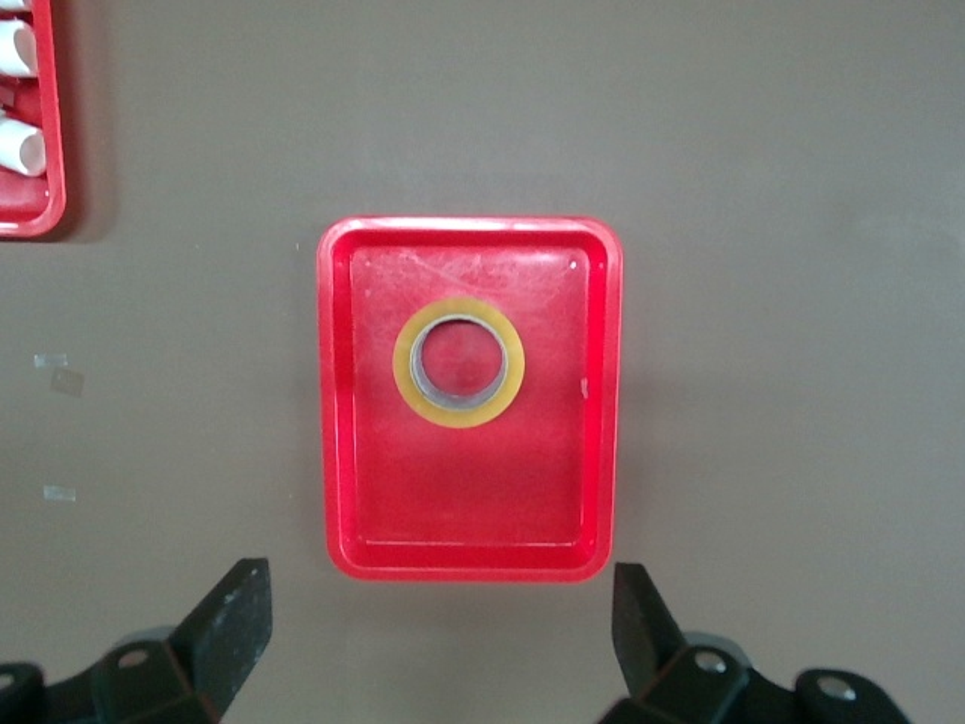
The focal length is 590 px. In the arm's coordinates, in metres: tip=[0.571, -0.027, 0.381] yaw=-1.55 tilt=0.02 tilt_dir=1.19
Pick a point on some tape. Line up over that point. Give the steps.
Tape: at (450, 411)
Going straight down, the gripper lands at: (478, 383)
Error right in the image ~ -0.024 m
Error up in the image ~ -0.016 m
Image right, in the arm's axes = (cos(yaw), sin(yaw)) = (cos(-1.55), sin(-1.55)) = (0.021, -1.000)
Image up, in the arm's axes = (-sin(yaw), cos(yaw)) = (1.000, 0.021)
Move = error right * image right + error up * image up = -0.024 * (0.021, -1.000) + (-0.016) * (1.000, 0.021) = (-0.017, 0.024) m
Goal = tip + move = (0.571, -0.027) + (-0.017, 0.024) = (0.554, -0.003) m
Distance to move = sqrt((-0.017)**2 + 0.024**2) = 0.029 m
Lined up already (within 0.02 m)? 0.029 >= 0.02, so no
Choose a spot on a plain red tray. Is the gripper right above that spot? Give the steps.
Plain red tray: at (504, 498)
Going straight down, the gripper lands at: (478, 383)
Error right in the image ~ 0.023 m
Error up in the image ~ -0.113 m
Image right, in the arm's axes = (cos(yaw), sin(yaw)) = (cos(-1.55), sin(-1.55)) = (0.021, -1.000)
Image up, in the arm's axes = (-sin(yaw), cos(yaw)) = (1.000, 0.021)
Move = error right * image right + error up * image up = 0.023 * (0.021, -1.000) + (-0.113) * (1.000, 0.021) = (-0.113, -0.025) m
Goal = tip + move = (0.571, -0.027) + (-0.113, -0.025) = (0.458, -0.052) m
Distance to move = sqrt((-0.113)**2 + (-0.025)**2) = 0.116 m
Lined up (within 0.02 m)? 0.116 >= 0.02, so no
